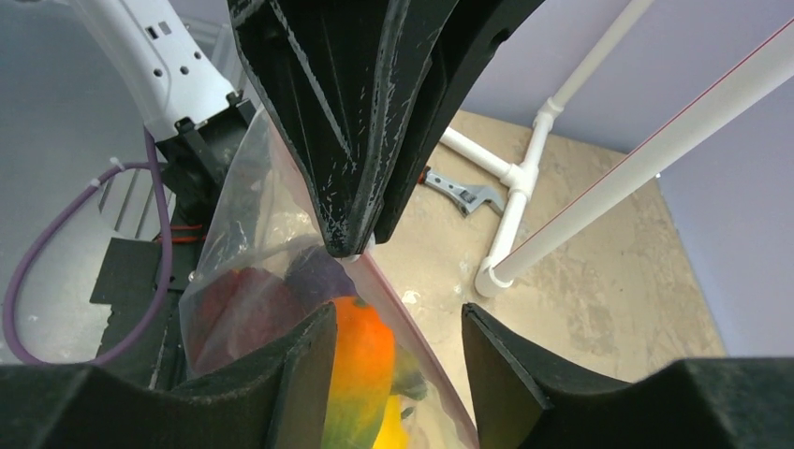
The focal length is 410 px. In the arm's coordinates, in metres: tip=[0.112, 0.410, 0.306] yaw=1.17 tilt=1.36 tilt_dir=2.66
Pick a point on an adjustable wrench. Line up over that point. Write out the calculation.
Adjustable wrench: pixel (459, 192)
Going straight down, the gripper lands at: (293, 402)
Gap right in the image: about 0.188 m
Gap up in the image: about 0.282 m
Image right, in the arm's axes = (cos(yaw), sin(yaw)) = (cos(1.17), sin(1.17)) = (0.390, 0.921)
Image up, in the arm's axes = (-sin(yaw), cos(yaw)) = (-0.921, 0.390)
Move = gap right * image right + gap up * image up = 0.188 * (0.390, 0.921) + 0.282 * (-0.921, 0.390) = (-0.186, 0.283) m
Target = tip + move = (0.112, 0.410) + (-0.186, 0.283) = (-0.074, 0.693) m
Length of the move = sqrt((-0.186)^2 + 0.283^2) = 0.339 m
Lined up before moving (within 0.02 m)? 0.339 >= 0.02, so no
